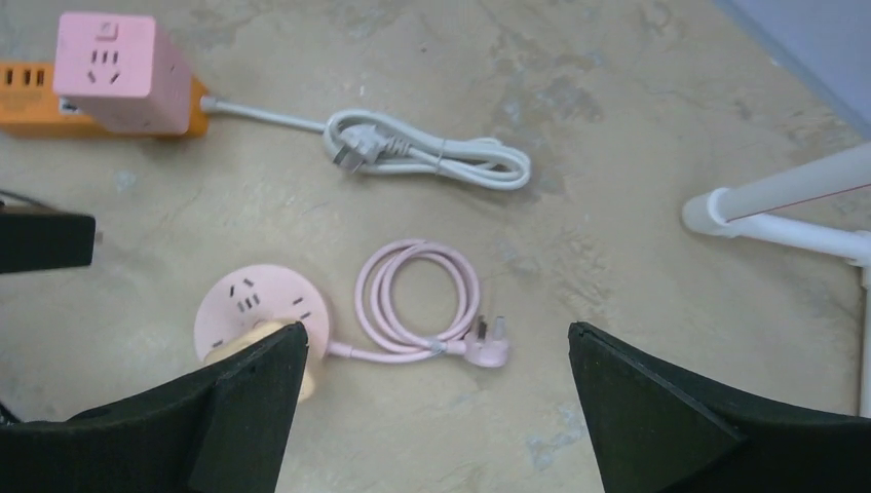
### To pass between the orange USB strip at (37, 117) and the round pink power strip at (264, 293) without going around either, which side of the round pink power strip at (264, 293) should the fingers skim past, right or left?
Left.

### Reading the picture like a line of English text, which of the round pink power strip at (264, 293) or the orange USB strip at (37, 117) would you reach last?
The round pink power strip.

